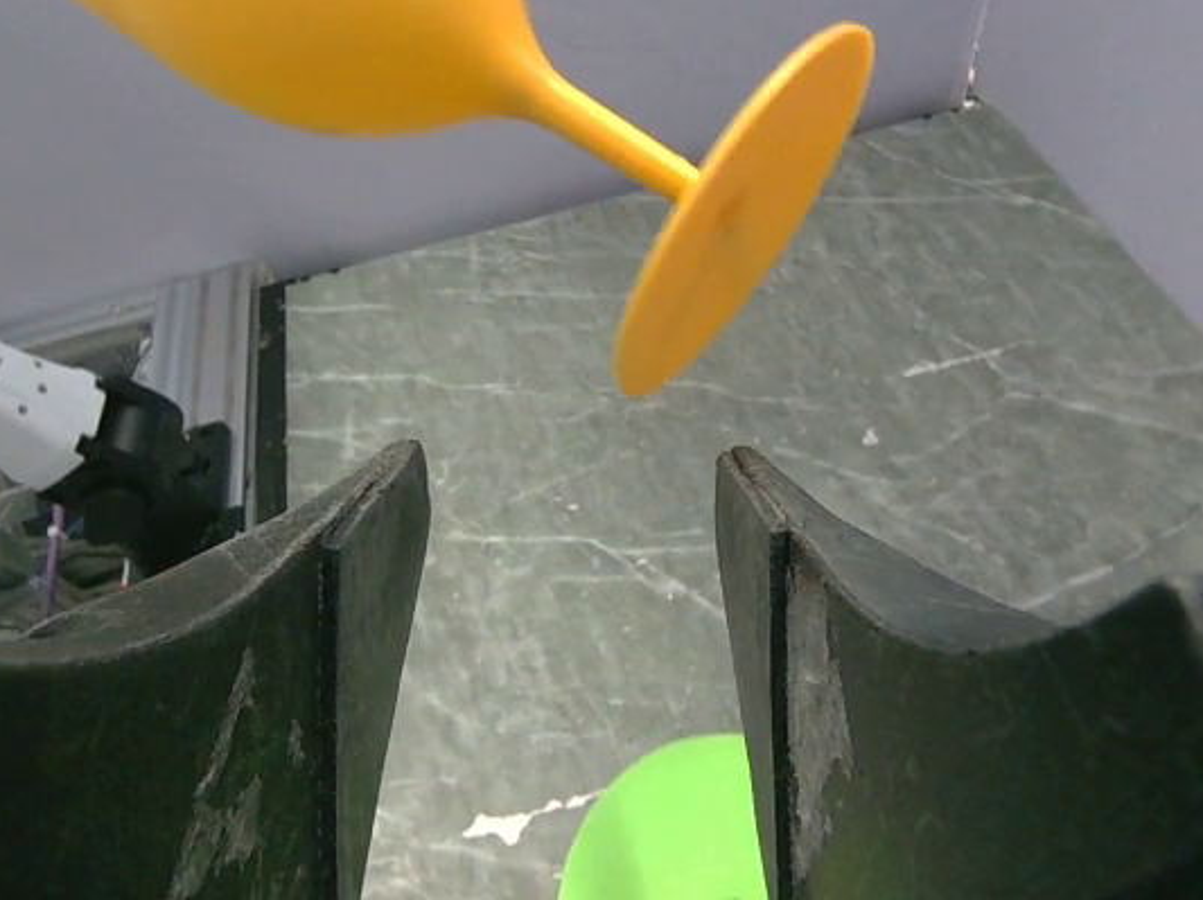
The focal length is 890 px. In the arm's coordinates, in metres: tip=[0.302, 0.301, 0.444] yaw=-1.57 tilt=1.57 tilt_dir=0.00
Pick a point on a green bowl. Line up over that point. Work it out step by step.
Green bowl: at (671, 833)
Spot straight below the gripper: (696, 885)
Offset right in the image ≈ 0.006 m (as if seen from straight overhead; perspective puts the point's pixel left of the landing spot)
Offset up in the image ≈ -0.039 m (as if seen from straight overhead; perspective puts the point's pixel above the landing spot)
Image right, in the arm's axes = (cos(yaw), sin(yaw)) = (cos(-1.57), sin(-1.57)) = (0.001, -1.000)
Image up, in the arm's axes = (-sin(yaw), cos(yaw)) = (1.000, 0.001)
Move = offset right · image right + offset up · image up = 0.006 · (0.001, -1.000) + (-0.039) · (1.000, 0.001) = (-0.039, -0.006) m
Goal = tip + move = (0.302, 0.301) + (-0.039, -0.006) = (0.263, 0.295) m
Distance to move = √((-0.039)² + (-0.006)²) = 0.039 m
Already lined up (within 0.02 m)? 0.039 ≥ 0.02, so no
